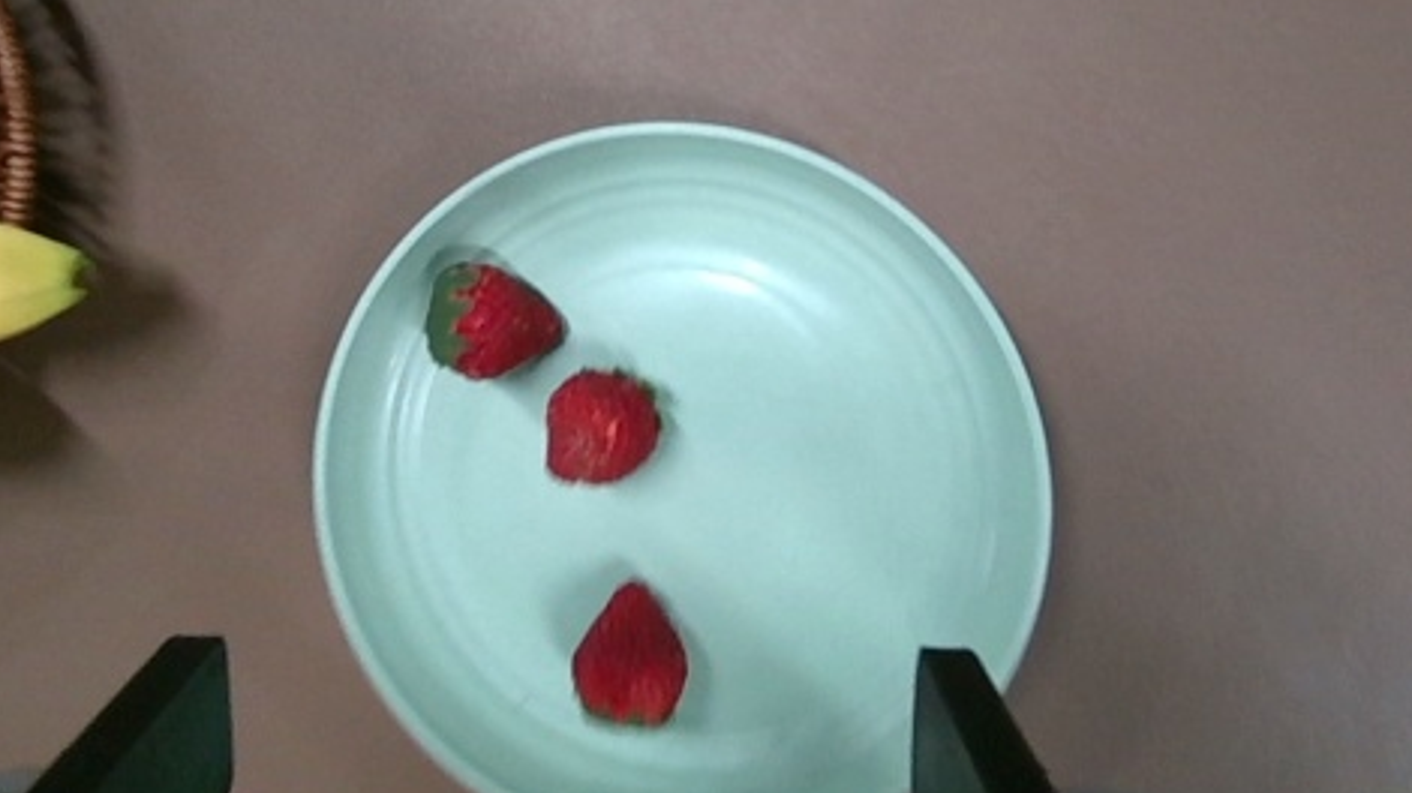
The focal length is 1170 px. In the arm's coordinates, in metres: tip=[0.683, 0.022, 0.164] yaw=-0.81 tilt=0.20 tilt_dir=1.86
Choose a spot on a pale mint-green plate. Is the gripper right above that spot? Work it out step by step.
Pale mint-green plate: at (839, 506)
Going straight down, the gripper lands at: (716, 492)
Error right in the picture ≈ 0.034 m
Error up in the picture ≈ -0.003 m
Picture right, in the arm's axes = (cos(yaw), sin(yaw)) = (cos(-0.81), sin(-0.81)) = (0.689, -0.724)
Picture up, in the arm's axes = (-sin(yaw), cos(yaw)) = (0.724, 0.689)
Move = error right * picture right + error up * picture up = 0.034 * (0.689, -0.724) + (-0.003) * (0.724, 0.689) = (0.021, -0.027) m
New position = tip + move = (0.683, 0.022) + (0.021, -0.027) = (0.704, -0.005) m
Distance to move = sqrt(0.021^2 + (-0.027)^2) = 0.034 m
Lined up (within 0.02 m)? 0.034 >= 0.02, so no
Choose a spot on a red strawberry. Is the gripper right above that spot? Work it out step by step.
Red strawberry: at (626, 665)
Going straight down, the gripper lands at: (716, 492)
Error right in the picture ≈ -0.023 m
Error up in the picture ≈ -0.043 m
Picture right, in the arm's axes = (cos(yaw), sin(yaw)) = (cos(-0.81), sin(-0.81)) = (0.689, -0.724)
Picture up, in the arm's axes = (-sin(yaw), cos(yaw)) = (0.724, 0.689)
Move = error right * picture right + error up * picture up = -0.023 * (0.689, -0.724) + (-0.043) * (0.724, 0.689) = (-0.047, -0.013) m
New position = tip + move = (0.683, 0.022) + (-0.047, -0.013) = (0.636, 0.009) m
Distance to move = sqrt((-0.047)^2 + (-0.013)^2) = 0.049 m
Lined up (within 0.02 m)? 0.049 >= 0.02, so no
